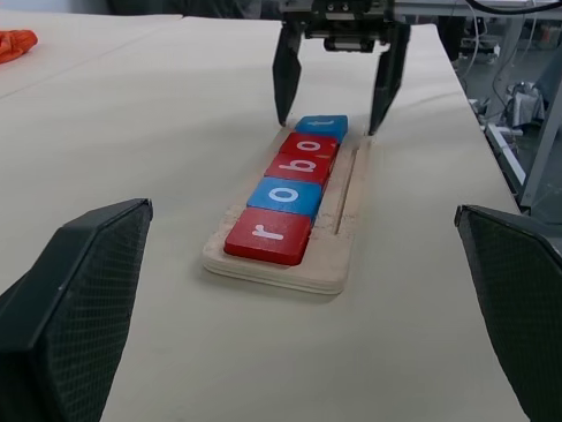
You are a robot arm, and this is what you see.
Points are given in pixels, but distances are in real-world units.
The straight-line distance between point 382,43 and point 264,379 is 23.4cm.
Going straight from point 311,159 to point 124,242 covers 17.9cm.
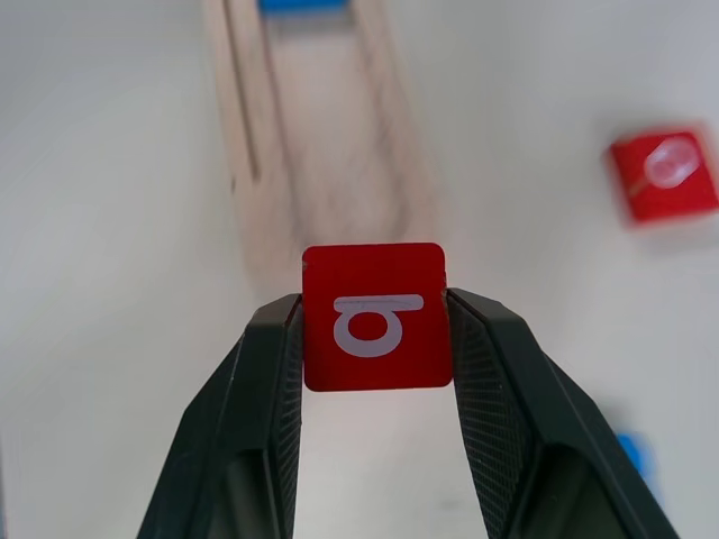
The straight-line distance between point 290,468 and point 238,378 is 1.7cm.
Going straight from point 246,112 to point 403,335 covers 10.8cm.
